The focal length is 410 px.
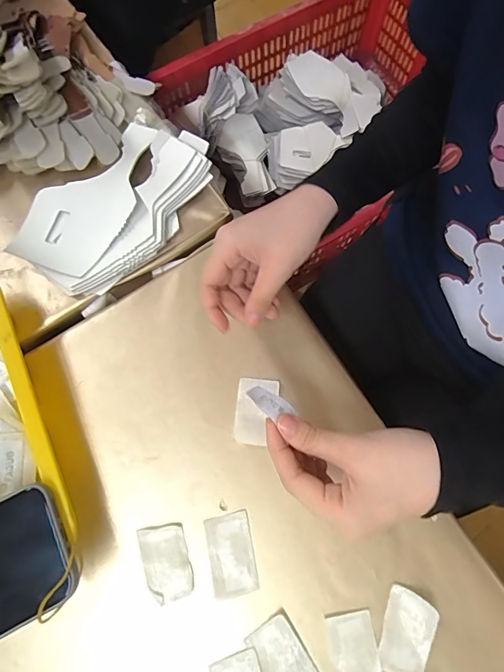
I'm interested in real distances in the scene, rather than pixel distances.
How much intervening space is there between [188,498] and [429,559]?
7.74 inches

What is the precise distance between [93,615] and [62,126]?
42.4 centimetres

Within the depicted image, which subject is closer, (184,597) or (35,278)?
(184,597)

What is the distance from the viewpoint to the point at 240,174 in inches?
30.24

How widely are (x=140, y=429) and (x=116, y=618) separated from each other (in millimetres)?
133

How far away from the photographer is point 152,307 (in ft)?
1.266

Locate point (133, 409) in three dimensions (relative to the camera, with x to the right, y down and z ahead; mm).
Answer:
(-102, 59, 367)

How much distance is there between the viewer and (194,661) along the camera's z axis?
327 millimetres

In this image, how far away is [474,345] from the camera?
0.335 metres

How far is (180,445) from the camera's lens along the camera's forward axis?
362 mm

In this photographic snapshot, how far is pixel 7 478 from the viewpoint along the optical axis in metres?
0.329

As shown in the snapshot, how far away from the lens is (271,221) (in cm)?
30.7

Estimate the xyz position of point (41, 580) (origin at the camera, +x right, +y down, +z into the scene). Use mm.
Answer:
(-138, 157, 294)

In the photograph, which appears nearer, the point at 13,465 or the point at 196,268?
the point at 13,465

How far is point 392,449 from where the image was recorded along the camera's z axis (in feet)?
0.846

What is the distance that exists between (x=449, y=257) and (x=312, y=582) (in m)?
0.282

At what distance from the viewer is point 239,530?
34.6cm

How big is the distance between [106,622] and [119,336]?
0.216m

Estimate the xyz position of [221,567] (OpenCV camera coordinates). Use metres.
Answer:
(-0.023, 0.173, 0.339)

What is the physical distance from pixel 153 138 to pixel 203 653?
44.4cm
